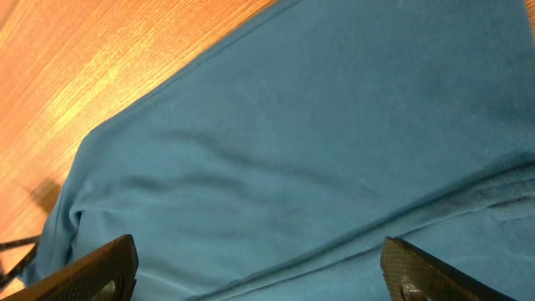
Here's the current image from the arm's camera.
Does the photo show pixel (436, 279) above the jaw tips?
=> no
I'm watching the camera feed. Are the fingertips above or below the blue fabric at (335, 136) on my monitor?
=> below
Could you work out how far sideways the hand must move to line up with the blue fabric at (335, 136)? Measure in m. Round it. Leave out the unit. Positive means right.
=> 0.06
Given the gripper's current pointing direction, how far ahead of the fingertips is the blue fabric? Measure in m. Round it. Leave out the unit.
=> 0.14
